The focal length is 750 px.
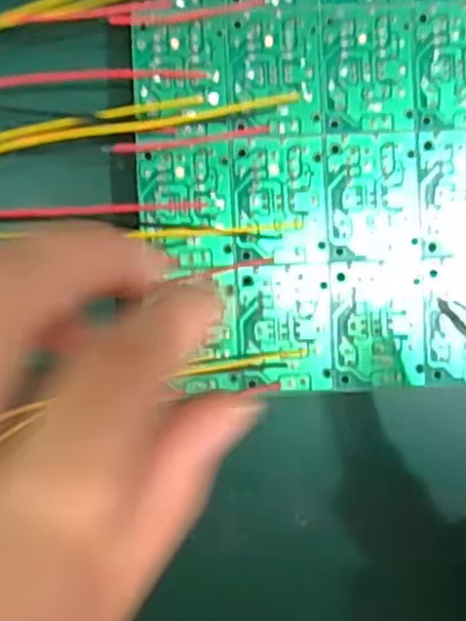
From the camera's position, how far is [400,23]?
0.21m

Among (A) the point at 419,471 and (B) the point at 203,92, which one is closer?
(B) the point at 203,92

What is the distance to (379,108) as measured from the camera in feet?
0.68

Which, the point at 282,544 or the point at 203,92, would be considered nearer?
the point at 203,92

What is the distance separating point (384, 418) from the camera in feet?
0.74

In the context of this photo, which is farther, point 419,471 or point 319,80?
point 419,471

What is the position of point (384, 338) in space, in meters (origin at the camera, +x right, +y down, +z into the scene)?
(0.041, 0.008, 0.212)

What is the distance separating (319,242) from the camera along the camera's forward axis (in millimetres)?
207

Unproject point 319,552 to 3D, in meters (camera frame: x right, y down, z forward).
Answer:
(0.025, 0.070, 0.227)

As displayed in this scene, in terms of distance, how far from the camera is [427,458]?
226 mm

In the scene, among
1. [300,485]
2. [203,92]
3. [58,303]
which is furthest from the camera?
[300,485]

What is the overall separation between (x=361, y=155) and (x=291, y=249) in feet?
0.10

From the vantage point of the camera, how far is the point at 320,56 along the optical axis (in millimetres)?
205

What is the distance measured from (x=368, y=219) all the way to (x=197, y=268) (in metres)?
0.05

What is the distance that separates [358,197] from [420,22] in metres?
0.05

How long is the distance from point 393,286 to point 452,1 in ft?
0.26

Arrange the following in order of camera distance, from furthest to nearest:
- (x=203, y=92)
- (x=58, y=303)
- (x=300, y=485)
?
(x=300, y=485)
(x=203, y=92)
(x=58, y=303)

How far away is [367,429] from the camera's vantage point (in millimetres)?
224

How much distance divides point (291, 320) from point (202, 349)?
26mm

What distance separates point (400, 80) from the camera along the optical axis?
20.8 centimetres

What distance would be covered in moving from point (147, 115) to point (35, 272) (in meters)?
0.09

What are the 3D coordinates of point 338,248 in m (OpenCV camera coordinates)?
(0.029, -0.017, 0.208)

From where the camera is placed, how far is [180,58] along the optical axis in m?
0.20
